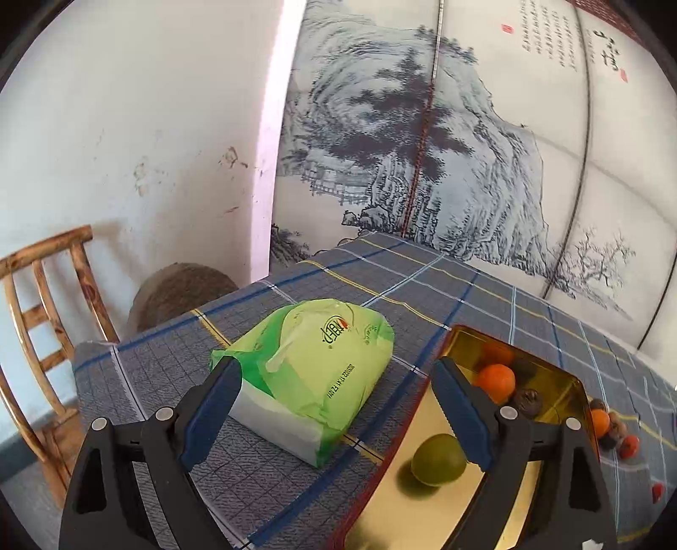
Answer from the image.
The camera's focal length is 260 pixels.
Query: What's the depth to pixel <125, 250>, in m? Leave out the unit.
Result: 0.564
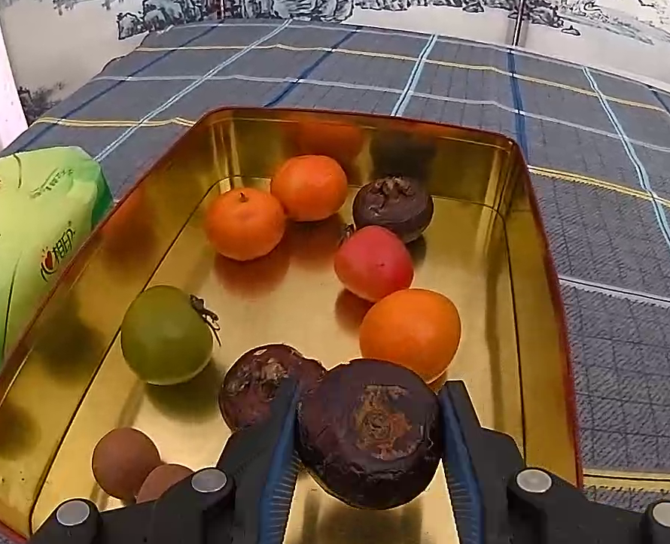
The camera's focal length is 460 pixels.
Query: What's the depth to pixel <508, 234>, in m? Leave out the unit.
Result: 0.225
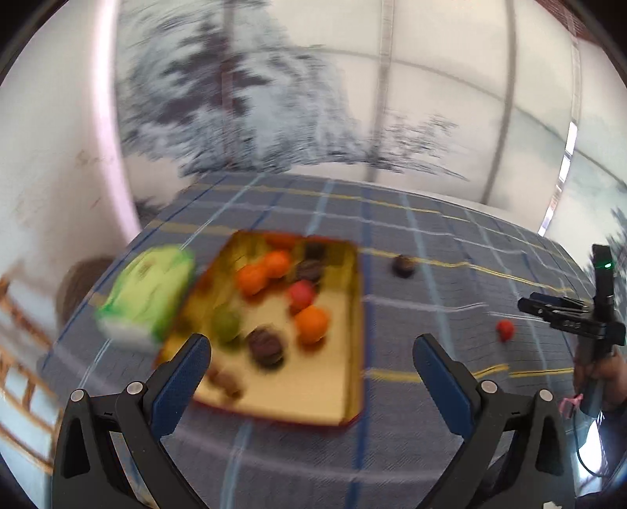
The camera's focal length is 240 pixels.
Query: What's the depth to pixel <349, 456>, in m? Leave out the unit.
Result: 0.161
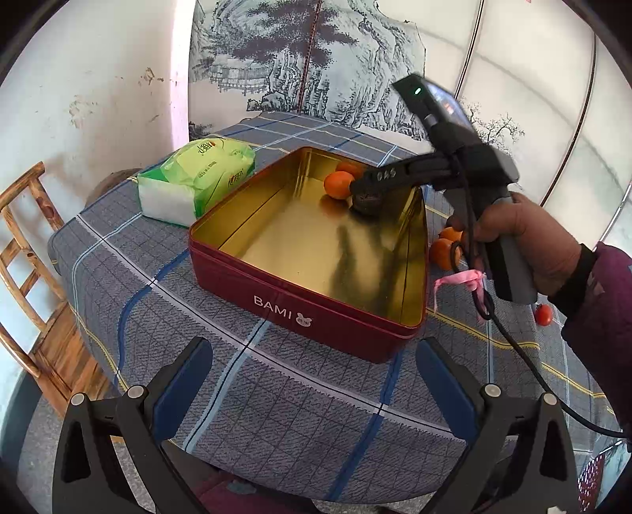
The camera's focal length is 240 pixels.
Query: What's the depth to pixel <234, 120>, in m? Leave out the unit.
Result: 0.784
